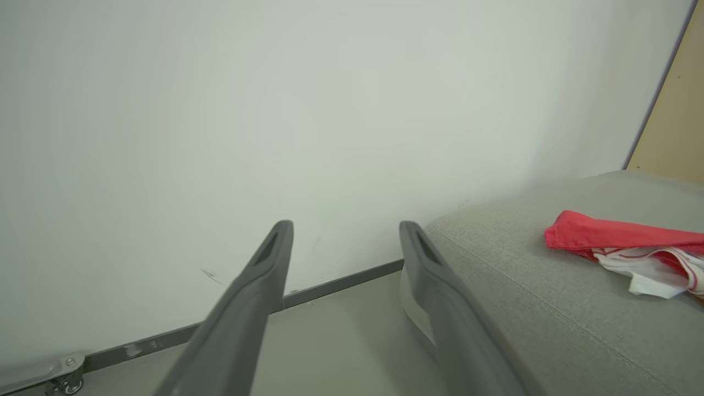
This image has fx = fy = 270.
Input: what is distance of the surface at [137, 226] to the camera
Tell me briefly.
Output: The z-distance from the camera to the surface at [137, 226] is 54cm.
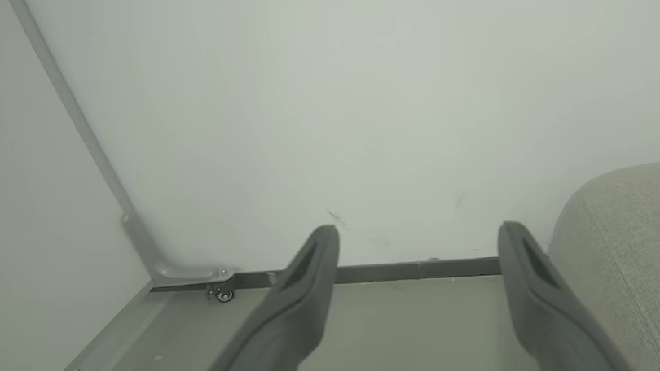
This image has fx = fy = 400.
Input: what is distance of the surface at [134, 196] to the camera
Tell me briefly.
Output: The z-distance from the camera to the surface at [134, 196] is 103cm.
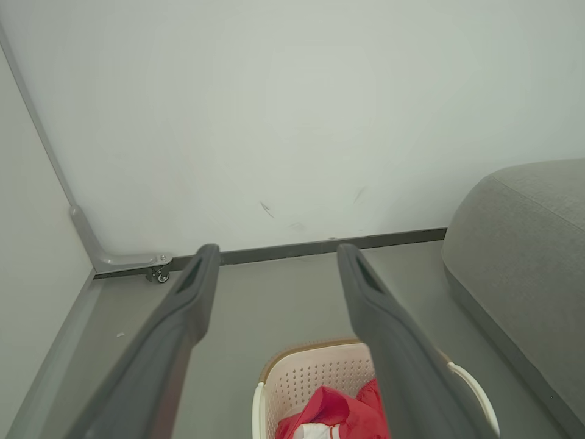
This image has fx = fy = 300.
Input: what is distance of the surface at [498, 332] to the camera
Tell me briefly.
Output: The z-distance from the camera to the surface at [498, 332] is 59cm.
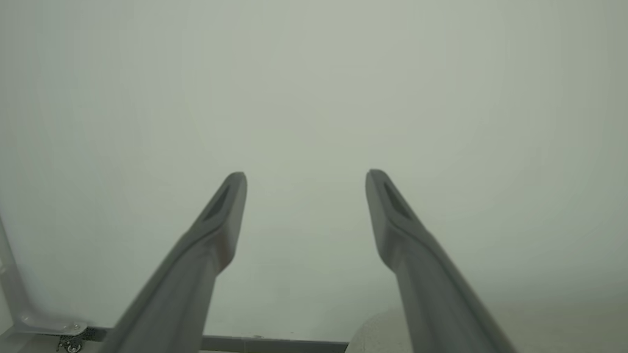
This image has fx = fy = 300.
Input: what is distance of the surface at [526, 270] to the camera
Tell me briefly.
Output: The z-distance from the camera to the surface at [526, 270] is 71cm.
